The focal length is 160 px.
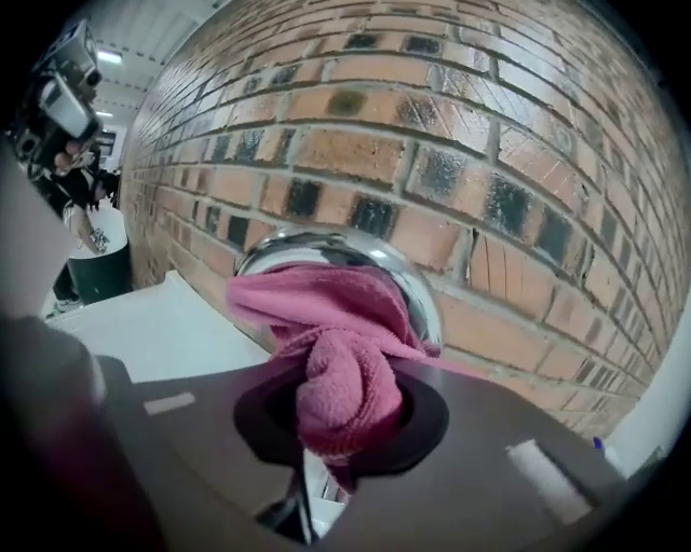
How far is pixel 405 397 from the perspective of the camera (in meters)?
0.066

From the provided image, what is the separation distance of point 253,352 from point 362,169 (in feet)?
0.953

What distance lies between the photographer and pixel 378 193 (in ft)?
0.452

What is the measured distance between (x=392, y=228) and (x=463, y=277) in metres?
0.080

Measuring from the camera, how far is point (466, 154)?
0.343 feet

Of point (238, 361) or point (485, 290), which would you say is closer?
point (485, 290)

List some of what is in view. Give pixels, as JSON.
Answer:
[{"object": "curved chrome faucet", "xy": [362, 253]}, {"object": "pink cloth", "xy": [339, 350]}]

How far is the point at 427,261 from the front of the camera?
0.453 ft

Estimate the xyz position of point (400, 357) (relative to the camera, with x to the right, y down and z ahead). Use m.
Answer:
(0.032, 0.050, 0.087)

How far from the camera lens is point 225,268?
0.226 m

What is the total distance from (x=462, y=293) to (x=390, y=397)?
0.388 feet

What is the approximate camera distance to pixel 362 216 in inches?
5.78

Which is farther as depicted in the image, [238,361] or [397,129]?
[238,361]

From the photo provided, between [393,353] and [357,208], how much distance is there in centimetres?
12.4

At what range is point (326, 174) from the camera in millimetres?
147

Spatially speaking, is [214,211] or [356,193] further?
[214,211]

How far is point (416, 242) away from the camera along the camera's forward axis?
137 millimetres

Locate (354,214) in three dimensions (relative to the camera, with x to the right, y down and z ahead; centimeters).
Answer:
(0.8, -5.6, 14.8)
